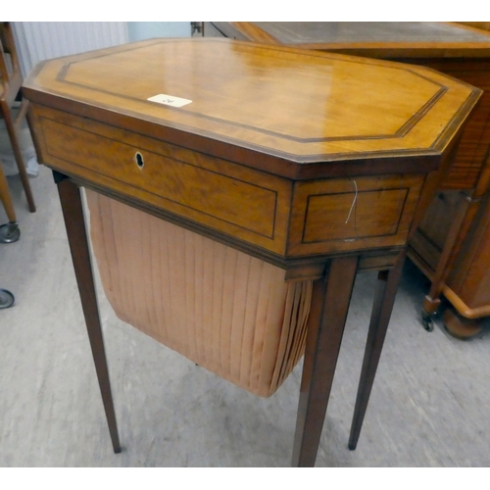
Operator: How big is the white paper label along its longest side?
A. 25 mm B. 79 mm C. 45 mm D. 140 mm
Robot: C.
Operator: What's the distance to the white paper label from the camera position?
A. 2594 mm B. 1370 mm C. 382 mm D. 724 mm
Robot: D.
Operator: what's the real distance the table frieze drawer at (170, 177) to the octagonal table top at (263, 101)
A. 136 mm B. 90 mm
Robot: A.
